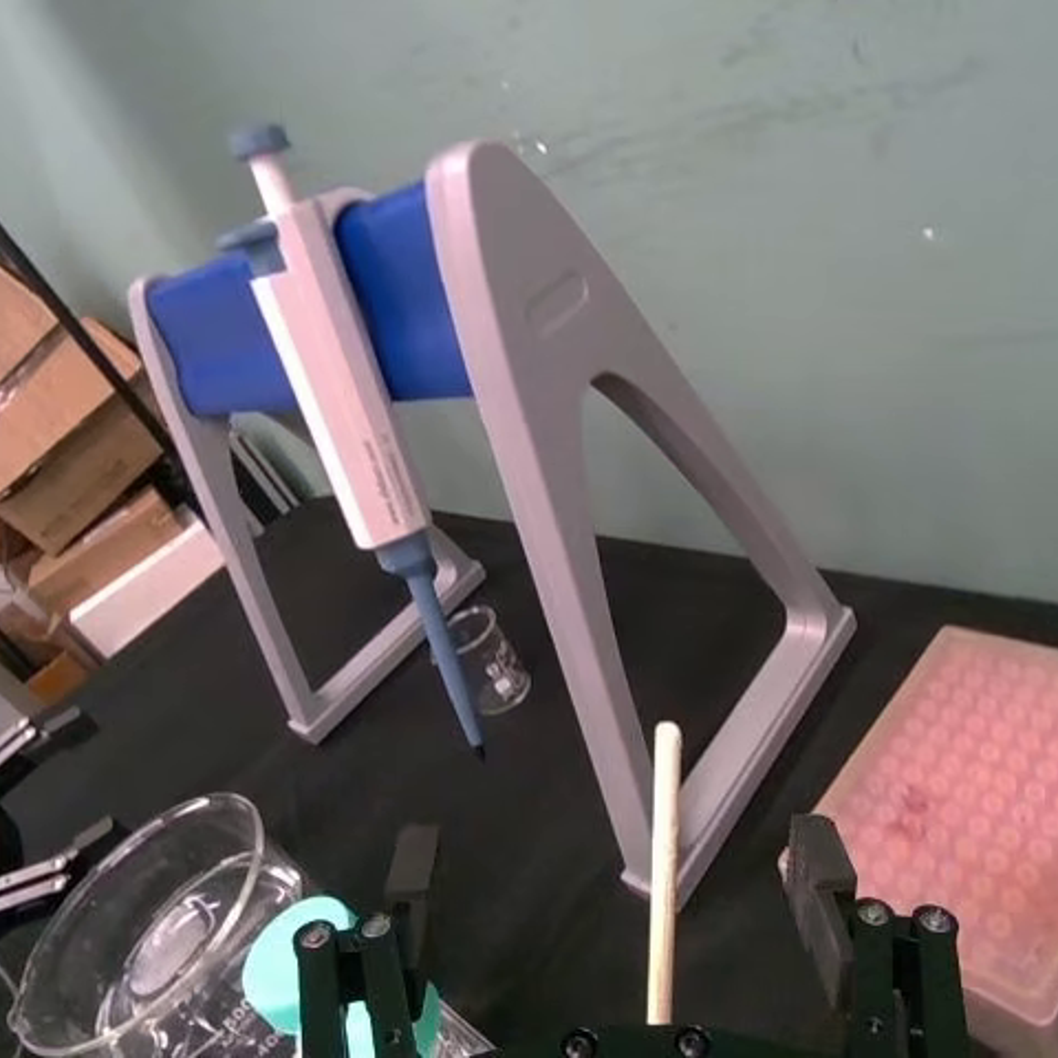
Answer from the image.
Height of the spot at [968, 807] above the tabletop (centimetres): 5.2
